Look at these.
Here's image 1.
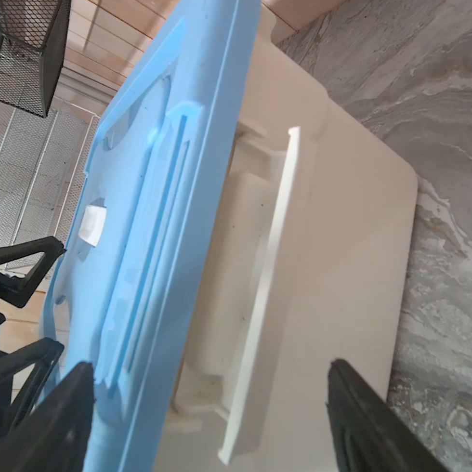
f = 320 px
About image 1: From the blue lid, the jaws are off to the right as seen in the photo.
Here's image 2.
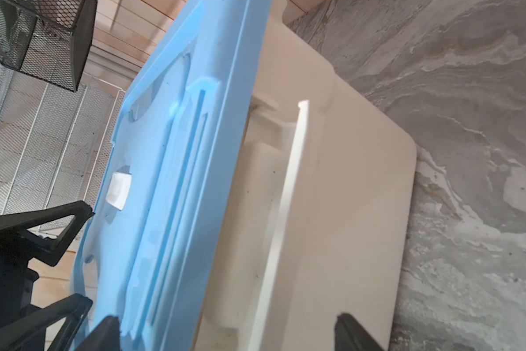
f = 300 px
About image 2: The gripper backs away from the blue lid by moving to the right.
